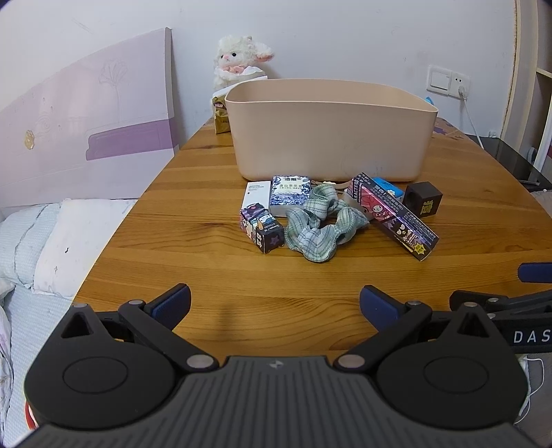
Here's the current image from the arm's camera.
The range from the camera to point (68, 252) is 65.1 cm.
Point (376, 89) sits 39.7 cm from the camera.
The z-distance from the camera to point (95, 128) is 66.1 cm.
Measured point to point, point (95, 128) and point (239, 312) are 84.1 cm apart.
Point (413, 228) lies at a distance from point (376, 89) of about 30.7 cm.
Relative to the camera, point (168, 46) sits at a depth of 57.0 cm.
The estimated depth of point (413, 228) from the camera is 22.8 cm.
